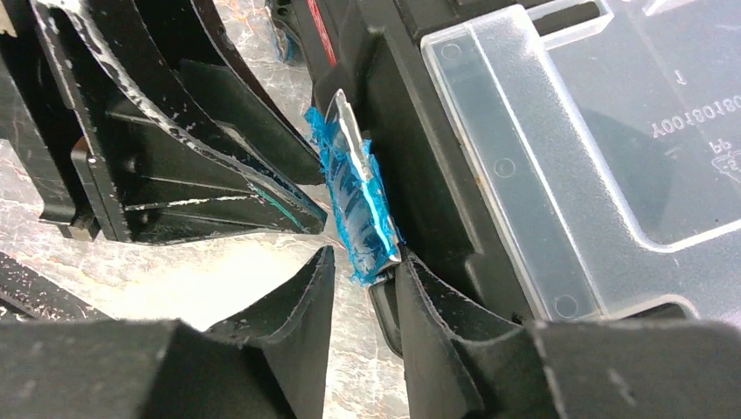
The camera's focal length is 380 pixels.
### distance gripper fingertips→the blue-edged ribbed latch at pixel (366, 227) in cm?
Around 1.9 centimetres, I'd say.

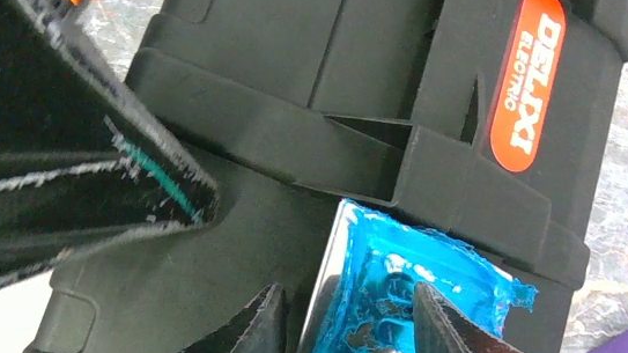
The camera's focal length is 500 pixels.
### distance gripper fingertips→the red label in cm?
Around 11.3 centimetres, I'd say.

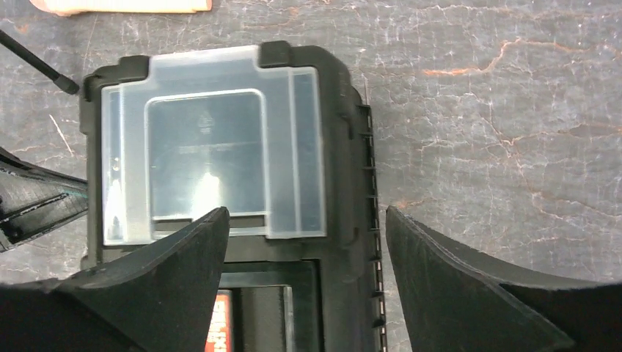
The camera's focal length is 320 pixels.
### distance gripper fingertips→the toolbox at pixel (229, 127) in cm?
Around 8.1 centimetres, I'd say.

